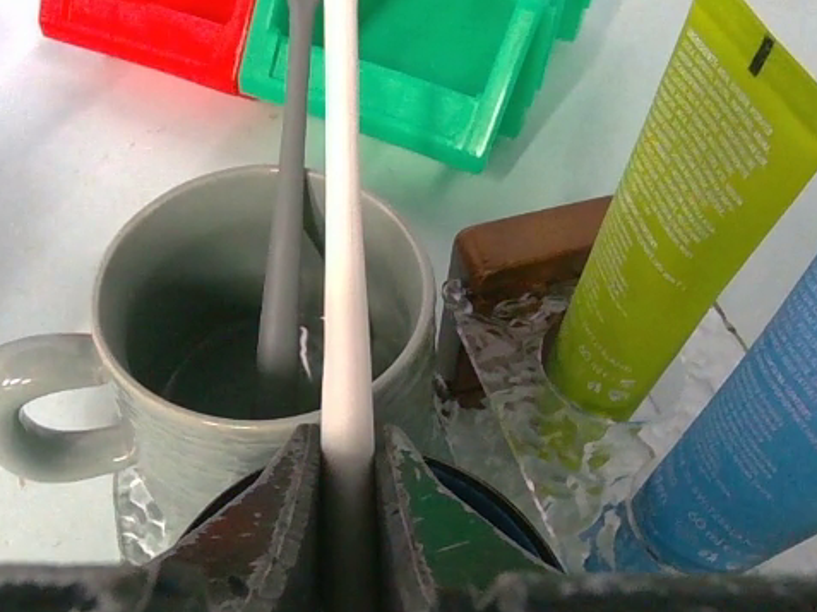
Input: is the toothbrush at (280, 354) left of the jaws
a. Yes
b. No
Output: a.
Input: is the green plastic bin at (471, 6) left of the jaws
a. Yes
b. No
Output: b.
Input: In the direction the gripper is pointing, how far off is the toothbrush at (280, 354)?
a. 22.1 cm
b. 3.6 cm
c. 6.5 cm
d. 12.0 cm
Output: c.
